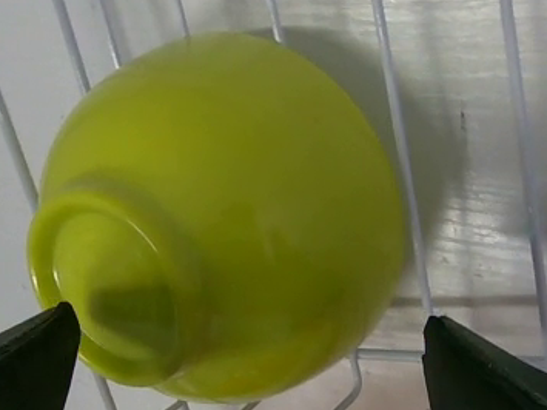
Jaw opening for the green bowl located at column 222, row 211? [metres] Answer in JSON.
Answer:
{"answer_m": 0.092}
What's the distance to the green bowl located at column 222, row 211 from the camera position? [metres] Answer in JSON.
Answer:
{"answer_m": 0.134}
